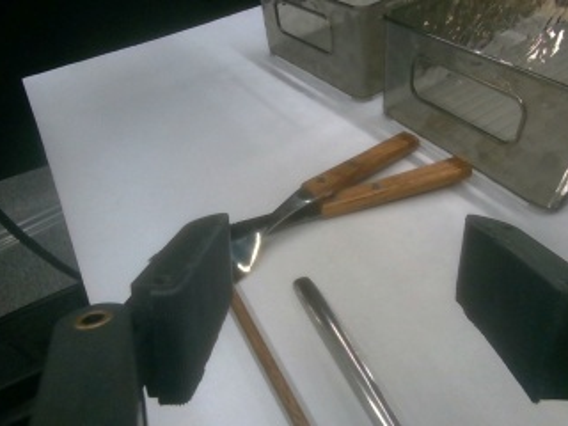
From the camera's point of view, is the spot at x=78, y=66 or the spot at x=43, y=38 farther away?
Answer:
The spot at x=43, y=38
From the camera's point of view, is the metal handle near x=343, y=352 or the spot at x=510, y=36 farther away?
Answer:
The spot at x=510, y=36
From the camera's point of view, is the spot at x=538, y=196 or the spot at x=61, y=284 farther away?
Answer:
The spot at x=61, y=284
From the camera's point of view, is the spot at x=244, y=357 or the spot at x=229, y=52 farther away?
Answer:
The spot at x=229, y=52
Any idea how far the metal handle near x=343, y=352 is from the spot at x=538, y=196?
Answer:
0.145 metres
